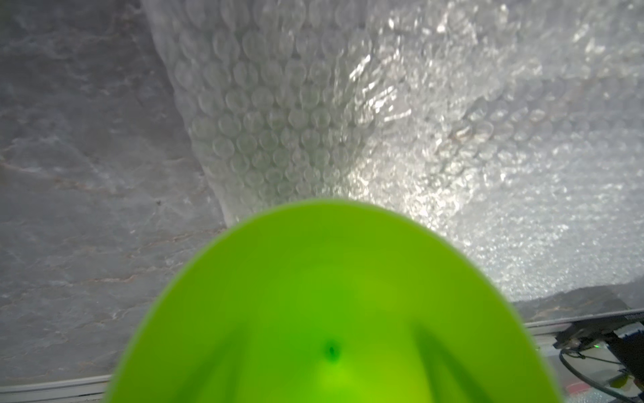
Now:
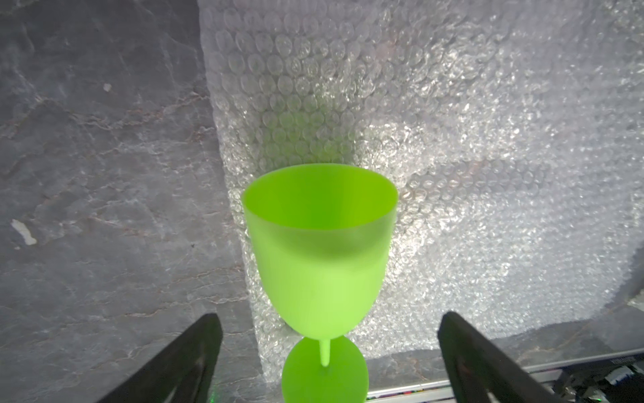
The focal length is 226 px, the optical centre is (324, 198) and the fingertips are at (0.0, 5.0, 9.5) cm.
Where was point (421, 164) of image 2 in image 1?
[496, 81]
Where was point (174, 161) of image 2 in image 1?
[97, 73]
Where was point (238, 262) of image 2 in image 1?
[223, 223]
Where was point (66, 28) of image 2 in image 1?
out of view
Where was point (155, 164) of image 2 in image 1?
[66, 77]
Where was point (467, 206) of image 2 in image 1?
[547, 151]
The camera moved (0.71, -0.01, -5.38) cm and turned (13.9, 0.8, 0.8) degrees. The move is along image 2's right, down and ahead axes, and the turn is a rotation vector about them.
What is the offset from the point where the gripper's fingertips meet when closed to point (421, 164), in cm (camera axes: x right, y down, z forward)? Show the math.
Same point in image 1: (496, 81)
Lens distortion: small
With the camera's turn undone = (496, 81) rotated by (-13.9, -0.8, -0.8) degrees = (475, 143)
Parallax in x = 475 - 421 = 54 px
Pixels from centre = 475 - 324 = 151 px
Depth = (focal length * move right - pixels from centre * move ahead) / parallax = (226 * 0.71 - 151 * (-5.38)) / 54 = (160.46 - (-812.38)) / 54 = 972.84 / 54 = 18.0 cm
Right of the camera ~ 7.7 cm
Down from the camera ~ -2.5 cm
From the fingertips = (right, down, depth) - fingertips = (7.7, -2.5, 18.0) - (0.0, 5.0, 9.5) = (7.7, -7.5, 8.5) cm
Would the fingertips close on that exact spot? no
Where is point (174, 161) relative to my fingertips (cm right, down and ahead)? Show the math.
Same point in image 1: (97, 73)
Lens distortion: small
With the camera's turn undone = (97, 73) rotated by (-13.9, -0.8, -0.8) degrees = (111, 139)
Parallax in x = 111 - 174 = -63 px
Pixels from centre = 111 - 324 = -213 px
Depth = (focal length * move right - pixels from centre * move ahead) / parallax = (226 * 0.71 - (-213) * (-5.38)) / (-63) = (160.46 - 1145.94) / (-63) = -985.48 / (-63) = 15.6 cm
Right of the camera ~ -10.4 cm
Down from the camera ~ -2.4 cm
From the fingertips = (right, down, depth) - fingertips = (-10.4, -2.4, 15.6) - (0.0, 5.0, 9.5) = (-10.4, -7.4, 6.1) cm
Would the fingertips close on that exact spot? no
